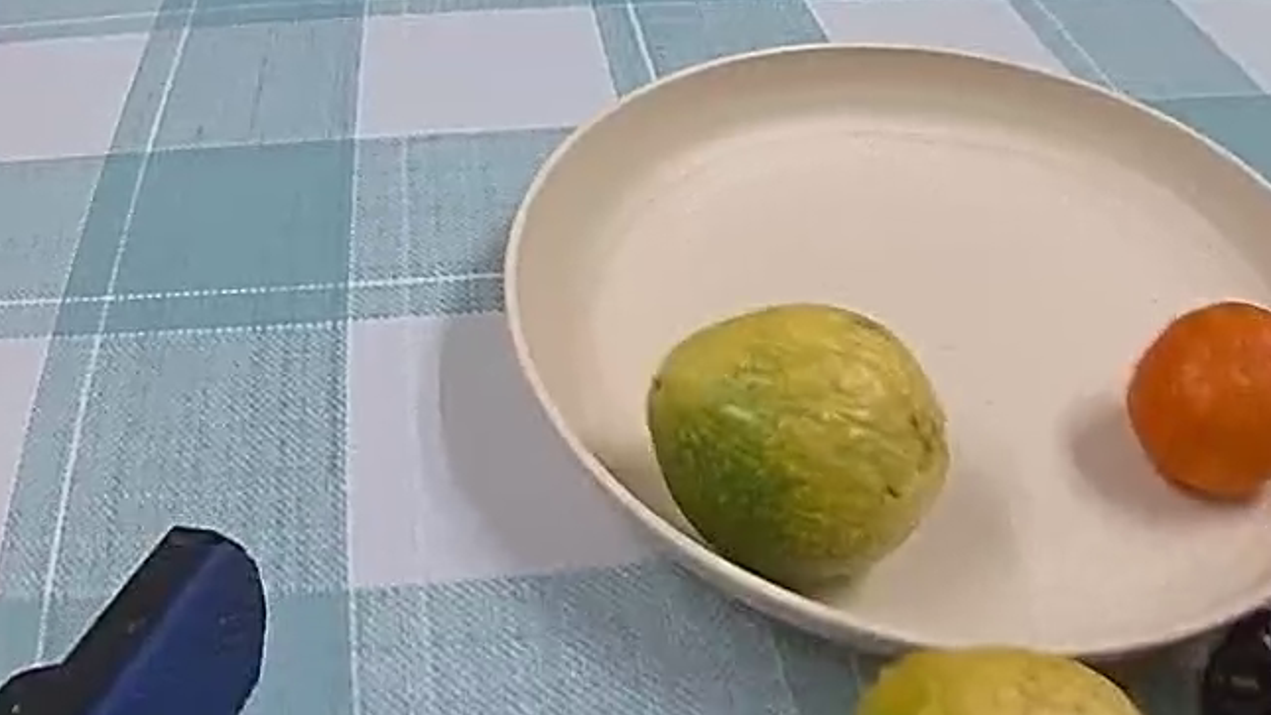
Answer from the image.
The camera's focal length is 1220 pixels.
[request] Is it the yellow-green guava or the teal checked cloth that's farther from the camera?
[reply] the teal checked cloth
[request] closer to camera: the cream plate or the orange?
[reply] the orange
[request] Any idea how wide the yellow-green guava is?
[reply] 60 millimetres
